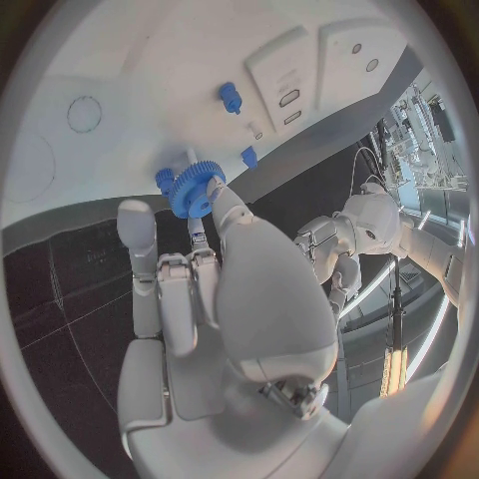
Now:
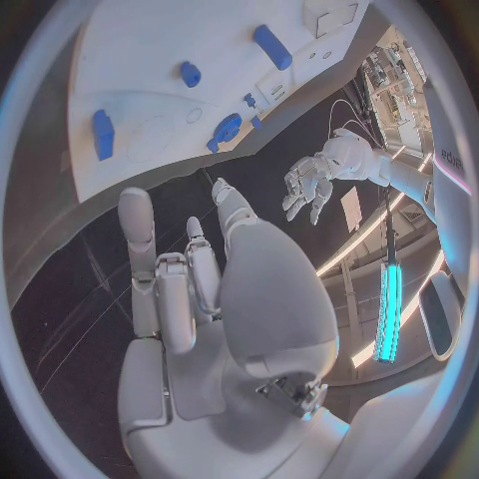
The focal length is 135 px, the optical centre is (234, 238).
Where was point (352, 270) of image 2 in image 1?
[344, 333]
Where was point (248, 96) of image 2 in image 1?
[230, 89]
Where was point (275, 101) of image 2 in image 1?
[284, 127]
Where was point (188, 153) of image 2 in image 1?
[118, 189]
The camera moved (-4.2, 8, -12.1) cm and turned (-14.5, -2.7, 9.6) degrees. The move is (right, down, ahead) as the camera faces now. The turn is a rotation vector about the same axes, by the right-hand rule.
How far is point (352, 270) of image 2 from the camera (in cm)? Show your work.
Match in image 1: (344, 333)
Lens distortion: too large to triangulate
Estimated depth: about 219.9 cm
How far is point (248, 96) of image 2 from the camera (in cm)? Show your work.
Match in image 1: (230, 89)
Lens distortion: too large to triangulate
Estimated depth: about 17.5 cm
